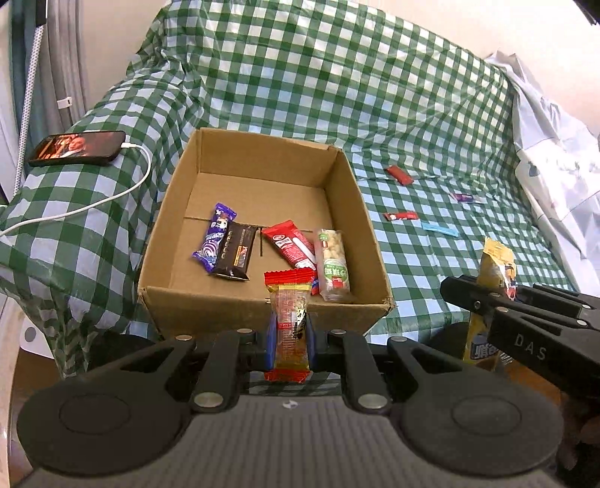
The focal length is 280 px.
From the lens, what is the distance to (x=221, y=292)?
14.33 inches

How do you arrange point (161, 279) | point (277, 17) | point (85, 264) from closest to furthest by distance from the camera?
point (85, 264), point (161, 279), point (277, 17)

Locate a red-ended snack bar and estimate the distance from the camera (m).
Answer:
[291, 319], 0.146 m

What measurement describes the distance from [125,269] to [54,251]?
119mm

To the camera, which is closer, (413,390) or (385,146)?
(413,390)

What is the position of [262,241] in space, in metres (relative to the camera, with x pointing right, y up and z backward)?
(-0.046, 0.014, -0.439)

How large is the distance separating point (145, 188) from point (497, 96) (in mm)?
1115

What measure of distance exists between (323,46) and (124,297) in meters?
0.726

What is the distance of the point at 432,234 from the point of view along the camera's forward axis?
0.585 meters

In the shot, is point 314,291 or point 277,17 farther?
point 277,17

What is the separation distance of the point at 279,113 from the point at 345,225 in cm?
42.4

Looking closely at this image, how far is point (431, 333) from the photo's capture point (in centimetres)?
41.4

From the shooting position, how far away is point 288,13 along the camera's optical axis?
0.524 metres

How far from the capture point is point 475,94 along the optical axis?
682 mm

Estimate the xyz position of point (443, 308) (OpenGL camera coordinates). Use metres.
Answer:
(0.271, -0.103, -0.441)

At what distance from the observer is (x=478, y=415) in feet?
0.147

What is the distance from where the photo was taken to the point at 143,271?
9.75 inches

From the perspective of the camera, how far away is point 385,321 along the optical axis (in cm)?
41.5

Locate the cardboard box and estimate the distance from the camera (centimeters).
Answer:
[263, 308], 26.9 centimeters
